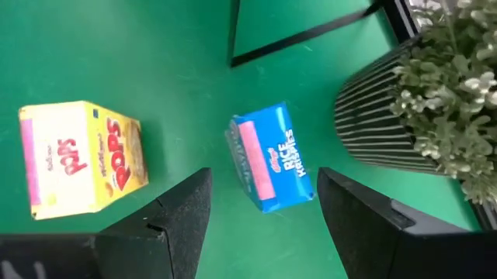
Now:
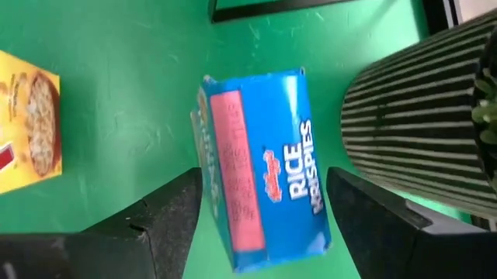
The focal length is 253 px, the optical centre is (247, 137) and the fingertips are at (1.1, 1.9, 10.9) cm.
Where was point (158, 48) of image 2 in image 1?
[196, 91]
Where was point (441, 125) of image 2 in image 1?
[388, 117]
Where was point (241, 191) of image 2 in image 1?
[259, 168]
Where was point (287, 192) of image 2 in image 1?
[283, 167]
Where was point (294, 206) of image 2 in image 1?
[288, 173]
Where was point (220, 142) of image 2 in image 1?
[246, 147]
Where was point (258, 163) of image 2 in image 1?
[266, 154]
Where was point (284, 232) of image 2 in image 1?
[287, 189]
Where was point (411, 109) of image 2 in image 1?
[371, 109]
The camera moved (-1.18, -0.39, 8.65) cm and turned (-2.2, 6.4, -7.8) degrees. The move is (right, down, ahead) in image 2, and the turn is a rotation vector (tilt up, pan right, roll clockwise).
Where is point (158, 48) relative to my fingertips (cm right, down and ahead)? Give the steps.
Match in image 1: (196, 91)
Lens distortion: small
With the camera's turn undone = (196, 91) rotated by (2.2, -6.4, 7.8) degrees = (173, 71)
Parallax in y = 71 − 48 = 23 px
Pixels from centre = 71 − 137 = -66 px
Depth = (focal length × move down − pixels from centre × move ahead) / parallax = (253 × (-0.39) − (-66) × 8.65) / 23 = (-98.67 − (-570.9)) / 23 = 472.23 / 23 = 20.5 cm
Right of the camera = (x − centre x) × depth / focal length = (158 − 247) × 20.5 / 253 = -7.2 cm
Down from the camera = (y − centre y) × depth / focal length = (48 − 137) × 20.5 / 253 = -7.2 cm
From the fingertips = (right, down, depth) − fingertips = (-7.2, -7.2, 20.5) − (1.1, 1.9, 10.9) = (-8.3, -9.1, 9.6) cm
Between the fingers? no
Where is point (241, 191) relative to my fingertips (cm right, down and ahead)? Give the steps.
Match in image 1: (259, 168)
Lens distortion: small
With the camera's turn undone = (259, 168) rotated by (2.2, -6.4, 7.8) degrees = (227, 158)
Parallax in y = 158 − 191 = -33 px
Pixels from centre = 158 − 137 = 21 px
Depth = (focal length × move down − pixels from centre × move ahead) / parallax = (253 × (-0.39) − 21 × 8.65) / (-33) = (-98.67 − 181.65) / (-33) = -280.32 / (-33) = 8.5 cm
Right of the camera = (x − centre x) × depth / focal length = (241 − 247) × 8.5 / 253 = -0.2 cm
Down from the camera = (y − centre y) × depth / focal length = (191 − 137) × 8.5 / 253 = 1.8 cm
From the fingertips = (right, down, depth) − fingertips = (-0.2, 1.8, 8.5) − (1.1, 1.9, 10.9) = (-1.3, -0.1, -2.4) cm
Between the fingers? yes
